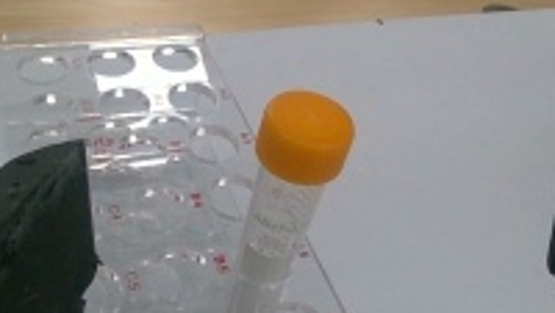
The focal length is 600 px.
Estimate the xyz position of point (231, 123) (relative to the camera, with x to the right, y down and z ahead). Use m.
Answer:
(-0.016, -0.012, 0.210)

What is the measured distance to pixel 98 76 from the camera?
0.700 feet

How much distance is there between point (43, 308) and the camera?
0.077 meters

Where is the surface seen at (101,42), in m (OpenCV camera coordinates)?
(-0.067, -0.043, 0.227)

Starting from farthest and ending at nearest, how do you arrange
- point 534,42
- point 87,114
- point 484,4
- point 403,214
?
point 484,4, point 534,42, point 403,214, point 87,114

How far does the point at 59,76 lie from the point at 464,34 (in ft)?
1.010

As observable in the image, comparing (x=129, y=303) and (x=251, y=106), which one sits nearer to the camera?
(x=129, y=303)

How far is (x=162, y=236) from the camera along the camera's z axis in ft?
0.544

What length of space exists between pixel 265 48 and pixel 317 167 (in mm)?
250

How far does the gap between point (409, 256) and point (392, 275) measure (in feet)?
0.049

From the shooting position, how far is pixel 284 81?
0.351 m

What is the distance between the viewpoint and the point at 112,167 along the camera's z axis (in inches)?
7.18

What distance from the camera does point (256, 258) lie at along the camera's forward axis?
15.5 cm

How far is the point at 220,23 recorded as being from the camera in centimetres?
42.3

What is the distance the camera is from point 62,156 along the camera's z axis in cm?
8.9

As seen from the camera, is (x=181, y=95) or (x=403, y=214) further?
(x=403, y=214)

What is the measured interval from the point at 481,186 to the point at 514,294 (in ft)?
0.219
